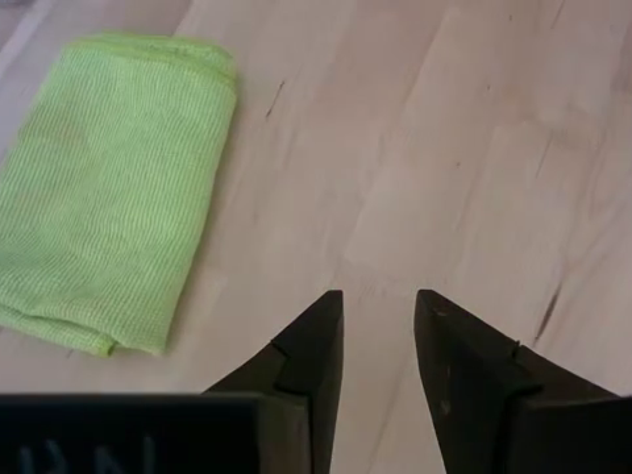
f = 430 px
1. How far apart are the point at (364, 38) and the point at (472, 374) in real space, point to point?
About 21.2 centimetres.
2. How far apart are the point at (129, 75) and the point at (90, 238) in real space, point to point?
About 8.4 centimetres.
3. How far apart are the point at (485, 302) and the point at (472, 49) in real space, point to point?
About 13.6 centimetres.
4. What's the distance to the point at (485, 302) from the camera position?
About 19.2 centimetres.
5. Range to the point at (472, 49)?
About 22.6 centimetres.
